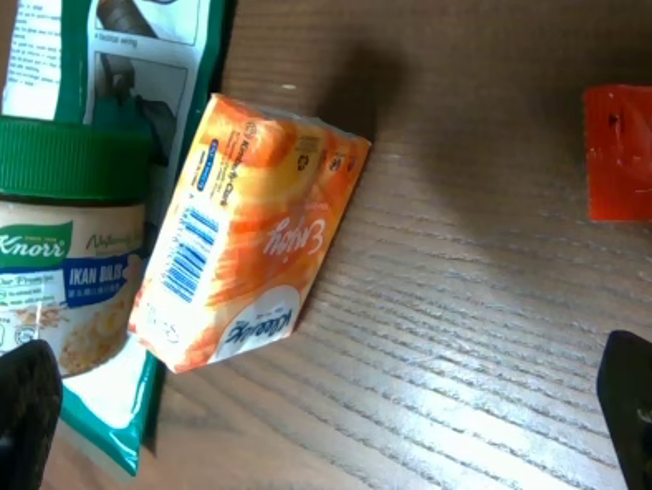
In the tool frame, what is the left/right and up/down move toward the small orange tissue pack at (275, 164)? Give it in inches.
=> The offset is 0.4 inches left and 0.8 inches up.
what sideways move puts the gripper in line with the Knorr jar? Give it in inches.
=> Roughly 3.4 inches left.
gripper pushed 5 inches where it points... still short of the small orange tissue pack?
=> no
